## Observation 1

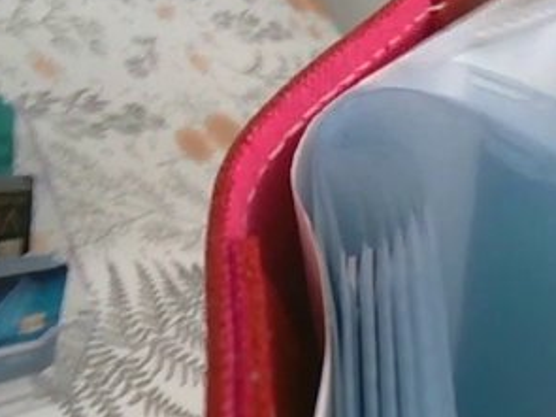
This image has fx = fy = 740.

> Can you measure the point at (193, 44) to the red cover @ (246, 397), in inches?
approximately 21.8 inches
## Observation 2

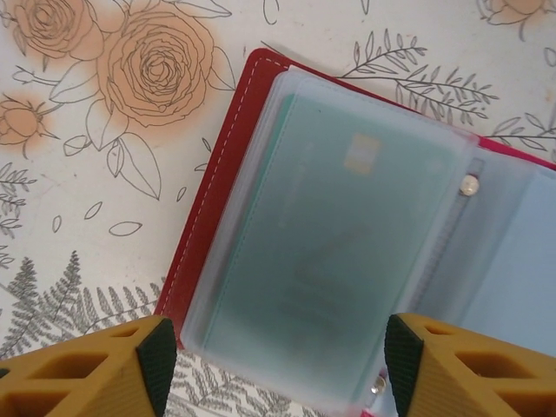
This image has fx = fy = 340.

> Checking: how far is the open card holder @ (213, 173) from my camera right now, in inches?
approximately 4.4 inches
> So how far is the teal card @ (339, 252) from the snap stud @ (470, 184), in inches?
approximately 1.8 inches
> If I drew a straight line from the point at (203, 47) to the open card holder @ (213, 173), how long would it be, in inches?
approximately 1.7 inches
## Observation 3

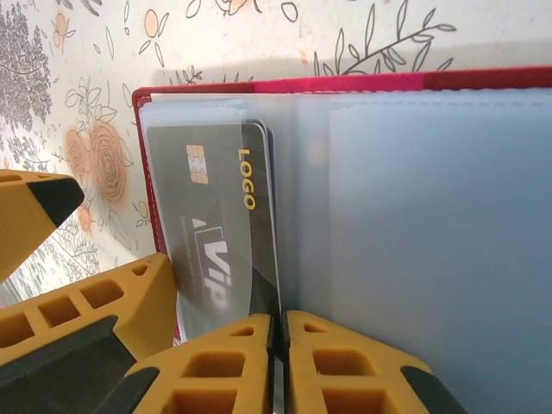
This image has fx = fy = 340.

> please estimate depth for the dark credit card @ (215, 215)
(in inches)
approximately 4.0 inches
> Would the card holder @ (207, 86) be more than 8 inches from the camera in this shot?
no
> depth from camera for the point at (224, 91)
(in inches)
approximately 4.0 inches
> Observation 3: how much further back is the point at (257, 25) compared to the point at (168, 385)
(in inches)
approximately 1.3 inches
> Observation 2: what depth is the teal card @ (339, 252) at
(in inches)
approximately 4.1 inches
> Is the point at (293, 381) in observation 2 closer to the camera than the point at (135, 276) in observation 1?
yes
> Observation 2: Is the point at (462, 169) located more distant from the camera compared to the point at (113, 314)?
no
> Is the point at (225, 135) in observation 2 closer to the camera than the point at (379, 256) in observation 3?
no
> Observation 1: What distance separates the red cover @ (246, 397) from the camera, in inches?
approximately 2.3 inches
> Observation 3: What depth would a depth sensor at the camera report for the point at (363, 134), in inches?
approximately 2.8 inches
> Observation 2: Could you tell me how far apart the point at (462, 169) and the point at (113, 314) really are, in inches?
approximately 5.1 inches
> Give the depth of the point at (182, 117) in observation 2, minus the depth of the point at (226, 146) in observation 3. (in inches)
1.1 inches
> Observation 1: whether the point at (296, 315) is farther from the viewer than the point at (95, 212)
no
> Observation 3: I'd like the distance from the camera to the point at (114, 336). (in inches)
approximately 3.5 inches
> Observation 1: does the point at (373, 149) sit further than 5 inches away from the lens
no
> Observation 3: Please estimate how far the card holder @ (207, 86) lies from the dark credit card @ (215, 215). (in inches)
approximately 1.6 inches
